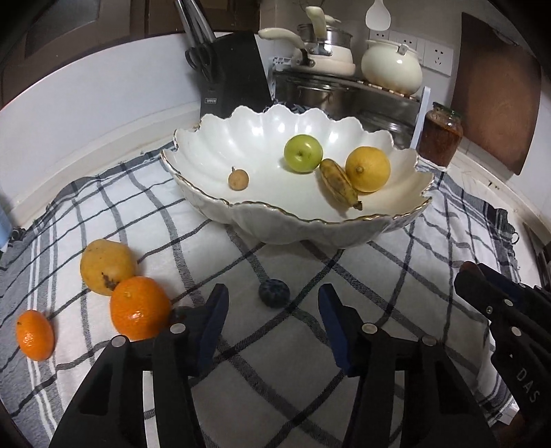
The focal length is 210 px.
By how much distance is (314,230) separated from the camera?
4.78 inches

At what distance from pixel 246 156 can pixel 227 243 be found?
154 mm

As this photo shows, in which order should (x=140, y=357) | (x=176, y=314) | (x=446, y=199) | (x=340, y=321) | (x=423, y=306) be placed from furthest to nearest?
1. (x=446, y=199)
2. (x=423, y=306)
3. (x=176, y=314)
4. (x=340, y=321)
5. (x=140, y=357)

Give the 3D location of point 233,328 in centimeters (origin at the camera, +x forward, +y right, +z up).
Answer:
(13.1, -2.7, -6.3)

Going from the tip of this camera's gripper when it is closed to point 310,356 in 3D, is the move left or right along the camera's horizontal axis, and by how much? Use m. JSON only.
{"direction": "right", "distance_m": 0.024}

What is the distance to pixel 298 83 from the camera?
0.427 meters

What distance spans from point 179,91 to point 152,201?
0.324 m

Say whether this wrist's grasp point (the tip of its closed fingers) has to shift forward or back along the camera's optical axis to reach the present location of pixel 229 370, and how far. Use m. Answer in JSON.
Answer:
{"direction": "back", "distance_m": 0.021}

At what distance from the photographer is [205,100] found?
14.78 inches

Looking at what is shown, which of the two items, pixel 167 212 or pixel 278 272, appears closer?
pixel 278 272

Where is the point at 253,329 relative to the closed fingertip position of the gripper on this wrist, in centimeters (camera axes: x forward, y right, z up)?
(0.1, -1.3, -2.9)

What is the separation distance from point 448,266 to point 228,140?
31.9 cm

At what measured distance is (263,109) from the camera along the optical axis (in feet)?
1.428

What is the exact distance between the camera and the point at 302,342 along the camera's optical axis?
0.412ft

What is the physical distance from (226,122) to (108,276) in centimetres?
24.9

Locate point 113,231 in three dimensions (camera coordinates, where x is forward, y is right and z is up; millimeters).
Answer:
(190, -180, 3)

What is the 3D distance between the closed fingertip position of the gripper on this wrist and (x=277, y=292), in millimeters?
10

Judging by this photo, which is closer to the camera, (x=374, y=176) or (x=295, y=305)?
(x=295, y=305)

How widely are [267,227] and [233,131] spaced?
21.7 centimetres

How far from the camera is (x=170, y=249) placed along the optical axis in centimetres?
17.8

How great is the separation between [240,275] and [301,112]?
43.7 cm

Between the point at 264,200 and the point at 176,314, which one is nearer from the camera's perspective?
the point at 176,314

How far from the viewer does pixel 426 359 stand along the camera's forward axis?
5.1 centimetres

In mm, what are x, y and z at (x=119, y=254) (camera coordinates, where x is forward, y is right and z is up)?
(129, -116, -15)

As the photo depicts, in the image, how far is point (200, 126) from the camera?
0.239 m

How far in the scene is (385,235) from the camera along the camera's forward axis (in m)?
0.197

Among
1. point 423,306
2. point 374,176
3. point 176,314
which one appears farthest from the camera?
point 374,176
